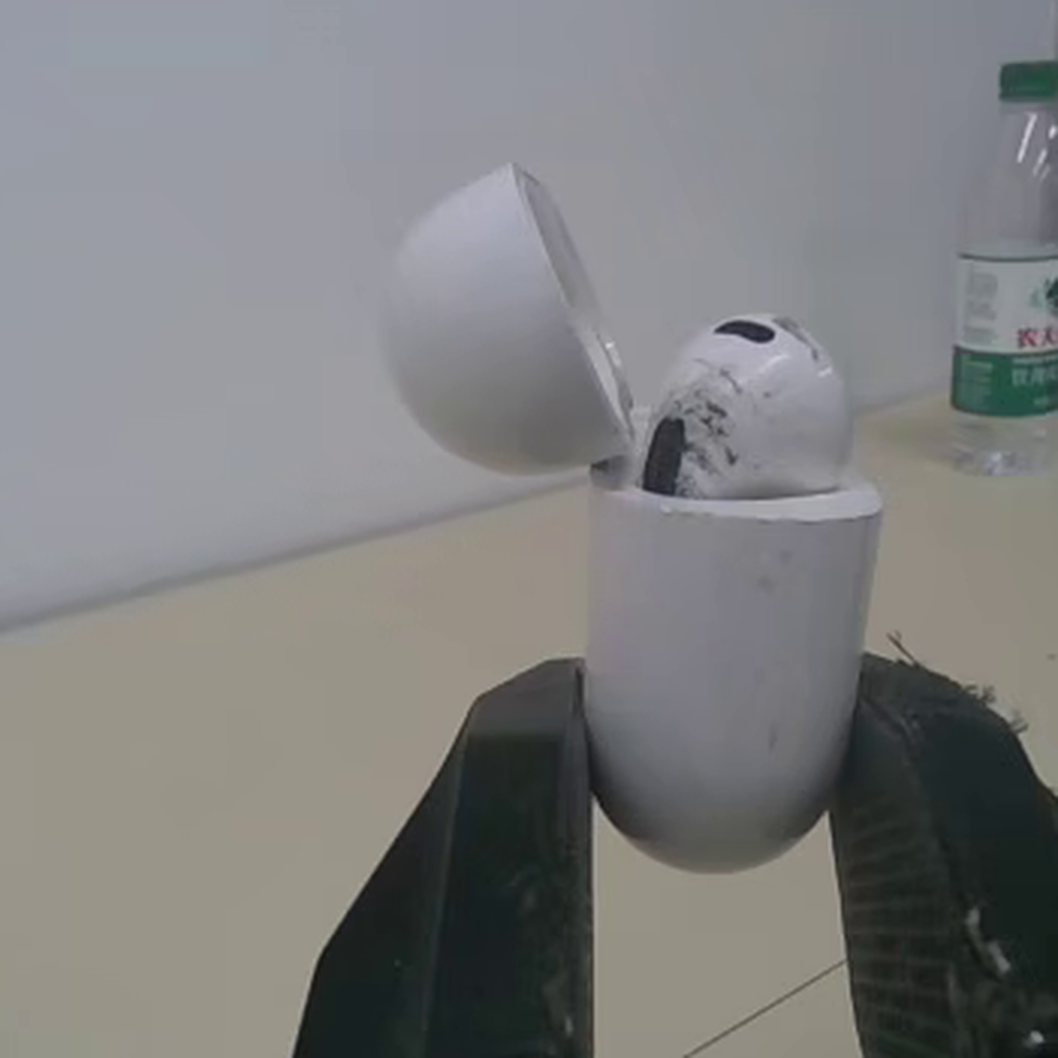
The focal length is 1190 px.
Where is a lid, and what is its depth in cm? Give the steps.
Position in the image: (507, 372)
Edges: (443, 203), (543, 468)
Span in pixels = √((543 - 443)² + (468 - 203)²) = 283 px
True span ≈ 1.8 cm
Depth = focal length · true span / span in pixels = 1190 · 1.8 / 283 = 7.6 cm
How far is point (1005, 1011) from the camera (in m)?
0.061
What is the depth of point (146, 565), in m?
0.586
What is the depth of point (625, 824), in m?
0.088
